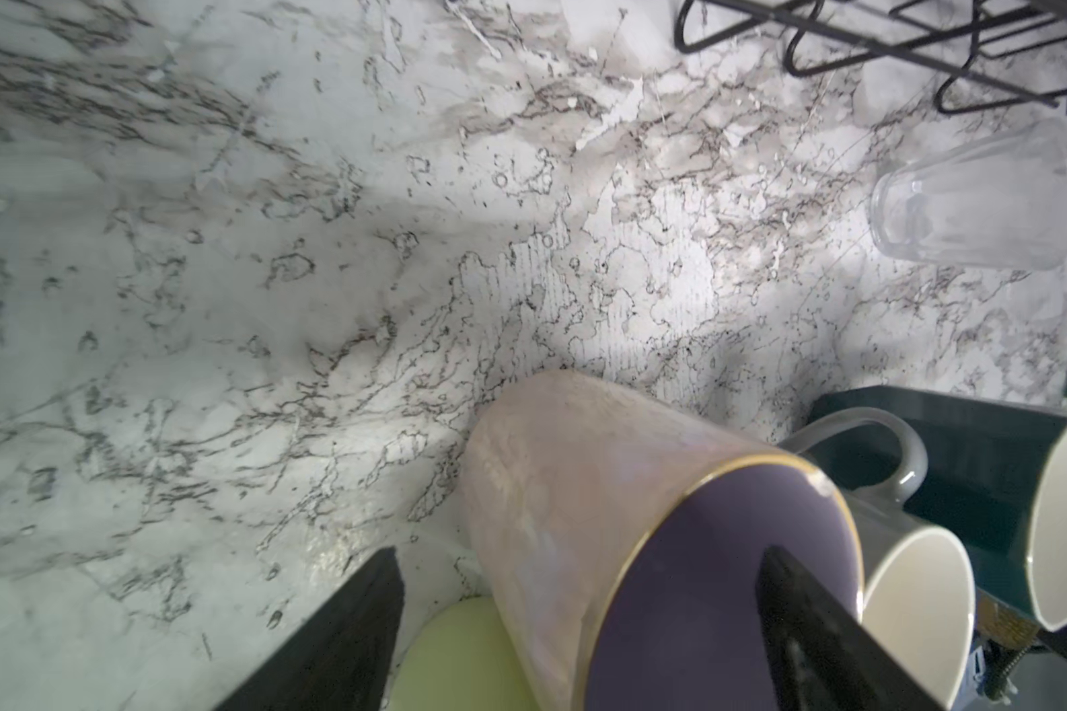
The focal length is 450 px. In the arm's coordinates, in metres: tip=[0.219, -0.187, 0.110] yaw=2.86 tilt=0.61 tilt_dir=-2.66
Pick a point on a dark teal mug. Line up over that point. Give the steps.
Dark teal mug: at (1021, 482)
Where the gripper would land: (571, 570)
Offset right in the image ≈ 0.193 m
Offset up in the image ≈ -0.015 m, ignoring height (the point only appears above the landing spot because of the viewpoint)
Image right, in the arm's axes = (cos(yaw), sin(yaw)) = (cos(2.86), sin(2.86)) = (-0.961, 0.278)
Image up, in the arm's axes = (-sin(yaw), cos(yaw)) = (-0.278, -0.961)
Move = offset right × image right + offset up × image up = 0.193 × (-0.961, 0.278) + (-0.015) × (-0.278, -0.961) = (-0.181, 0.068) m
New position = tip + move = (0.219, -0.187) + (-0.181, 0.068) = (0.038, -0.119) m
Distance to move = √((-0.181)² + 0.068²) = 0.193 m
Lined up to begin with (within 0.02 m)? 0.193 ≥ 0.02, so no
